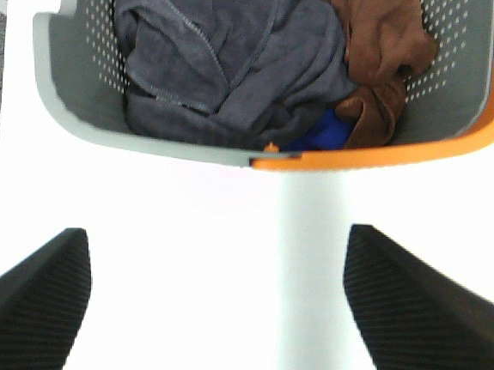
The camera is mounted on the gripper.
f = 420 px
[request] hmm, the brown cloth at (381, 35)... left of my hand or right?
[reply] right
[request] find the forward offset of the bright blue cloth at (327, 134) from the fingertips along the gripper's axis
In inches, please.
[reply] 8.6 inches
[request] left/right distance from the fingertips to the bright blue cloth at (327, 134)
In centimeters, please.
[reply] 9.1 centimeters right
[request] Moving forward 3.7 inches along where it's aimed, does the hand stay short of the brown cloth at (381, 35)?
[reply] yes
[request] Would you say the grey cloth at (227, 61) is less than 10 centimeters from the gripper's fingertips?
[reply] no
